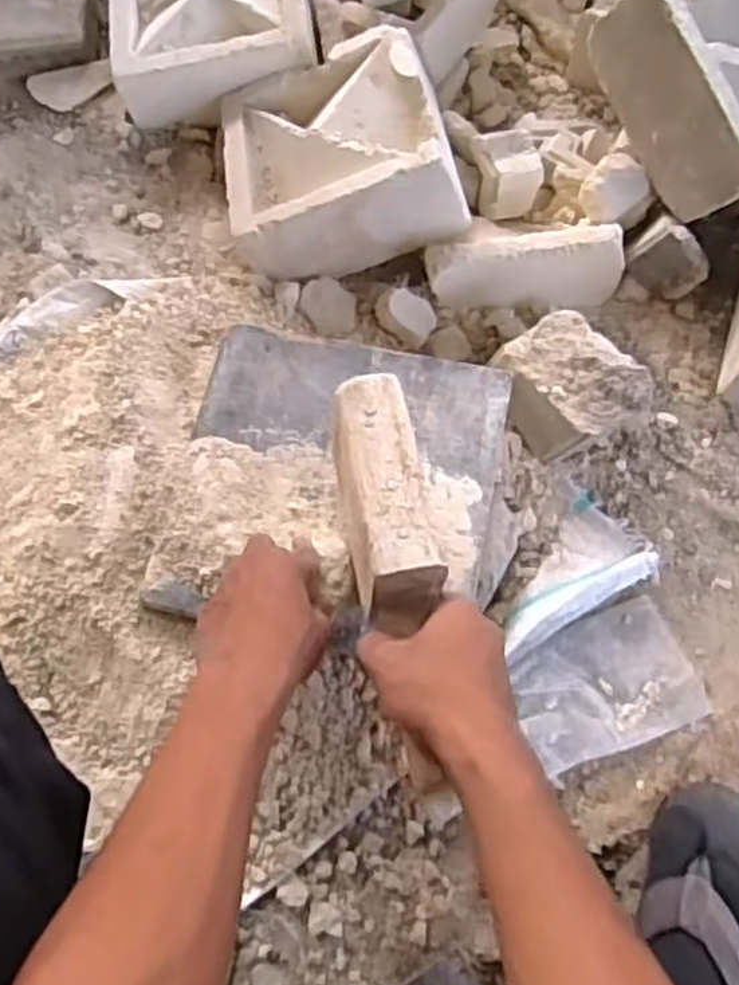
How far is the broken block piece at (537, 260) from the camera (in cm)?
79.6
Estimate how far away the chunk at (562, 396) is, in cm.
73.6
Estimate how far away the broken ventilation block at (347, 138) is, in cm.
82.6
